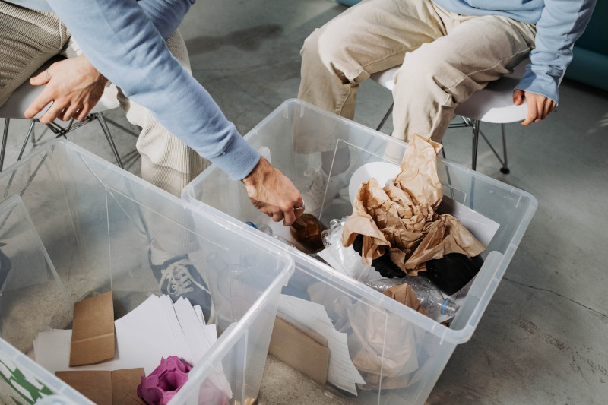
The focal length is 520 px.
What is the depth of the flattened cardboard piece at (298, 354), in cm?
101.3
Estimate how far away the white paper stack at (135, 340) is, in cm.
104.9
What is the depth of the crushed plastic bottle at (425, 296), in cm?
100.8
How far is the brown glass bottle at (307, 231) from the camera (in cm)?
116.5
